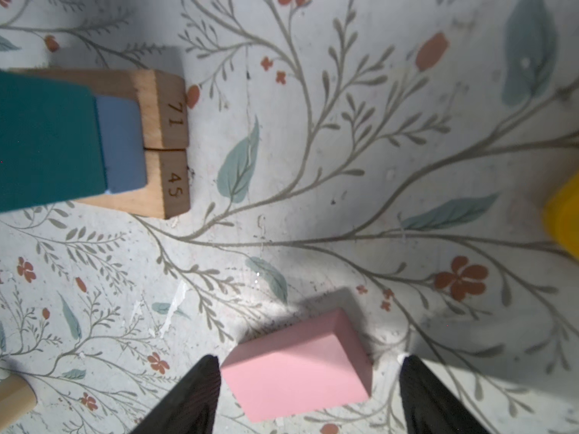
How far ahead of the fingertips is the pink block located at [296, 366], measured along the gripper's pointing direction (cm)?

0.6 centimeters.

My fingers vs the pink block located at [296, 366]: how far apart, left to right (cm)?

0.5 centimeters left.

